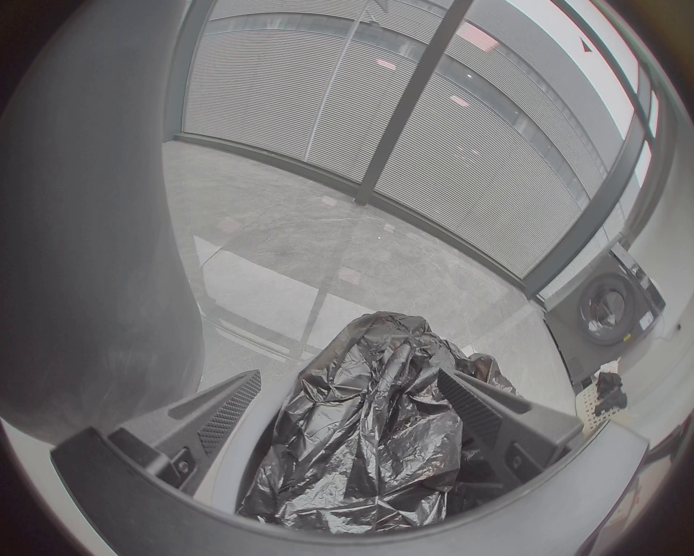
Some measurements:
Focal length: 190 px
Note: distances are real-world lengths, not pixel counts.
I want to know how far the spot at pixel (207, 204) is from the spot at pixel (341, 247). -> 19.0 in.
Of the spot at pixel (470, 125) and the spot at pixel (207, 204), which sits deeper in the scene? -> The spot at pixel (470, 125).
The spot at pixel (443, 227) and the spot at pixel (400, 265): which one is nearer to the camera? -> The spot at pixel (400, 265).
